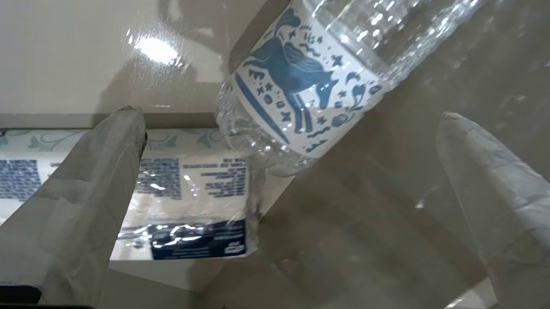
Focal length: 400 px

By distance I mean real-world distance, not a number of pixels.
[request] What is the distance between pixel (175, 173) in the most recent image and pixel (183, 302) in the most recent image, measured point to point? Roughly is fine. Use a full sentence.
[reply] The direct distance between pixel (175, 173) in the most recent image and pixel (183, 302) in the most recent image works out to 18 cm.
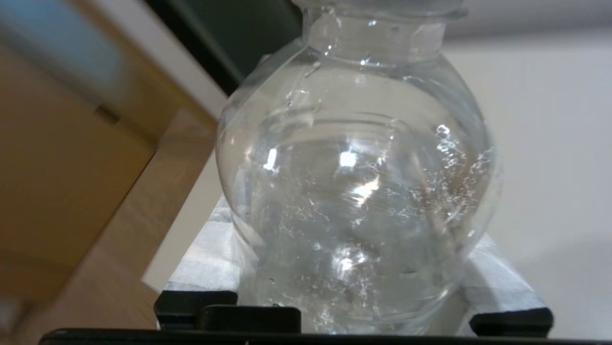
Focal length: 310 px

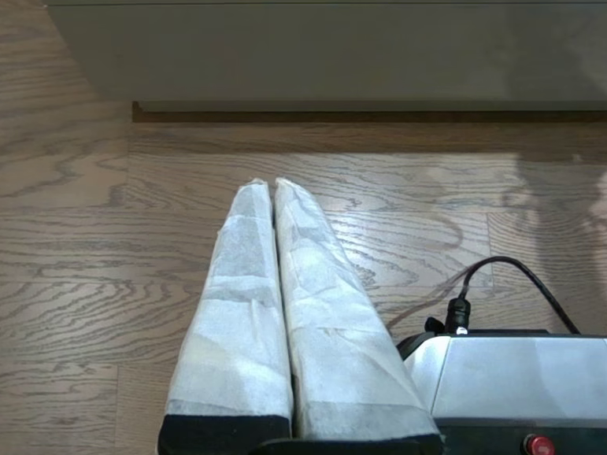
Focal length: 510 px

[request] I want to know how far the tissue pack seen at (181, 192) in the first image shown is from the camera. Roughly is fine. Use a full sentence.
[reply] From the look of it, the tissue pack seen at (181, 192) in the first image shown is 26 cm from the camera.
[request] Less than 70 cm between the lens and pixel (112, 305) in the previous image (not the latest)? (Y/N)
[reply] N
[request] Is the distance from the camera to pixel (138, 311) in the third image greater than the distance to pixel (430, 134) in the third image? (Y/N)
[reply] N
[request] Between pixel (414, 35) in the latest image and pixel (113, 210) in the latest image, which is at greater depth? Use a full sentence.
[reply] Of pixel (414, 35) in the latest image and pixel (113, 210) in the latest image, the one farther from the camera is pixel (113, 210) in the latest image.
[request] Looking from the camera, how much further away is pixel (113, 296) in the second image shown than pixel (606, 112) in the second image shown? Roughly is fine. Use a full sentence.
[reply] From the camera, pixel (113, 296) in the second image shown is more distant than pixel (606, 112) in the second image shown by 98 cm.
